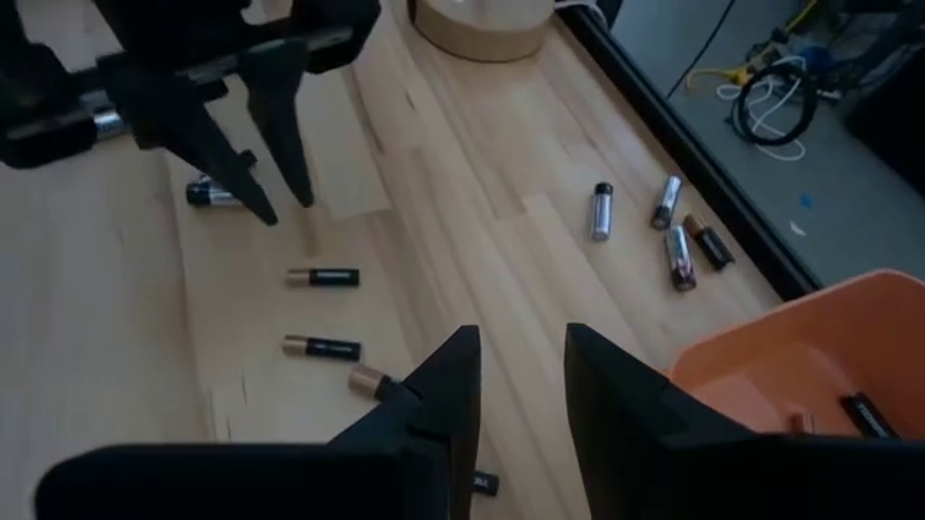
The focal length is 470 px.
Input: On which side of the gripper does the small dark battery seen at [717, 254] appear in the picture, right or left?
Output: right
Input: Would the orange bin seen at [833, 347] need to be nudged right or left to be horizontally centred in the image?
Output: left
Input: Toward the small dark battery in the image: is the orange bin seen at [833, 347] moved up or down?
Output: up
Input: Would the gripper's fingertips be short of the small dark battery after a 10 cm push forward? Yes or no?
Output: yes
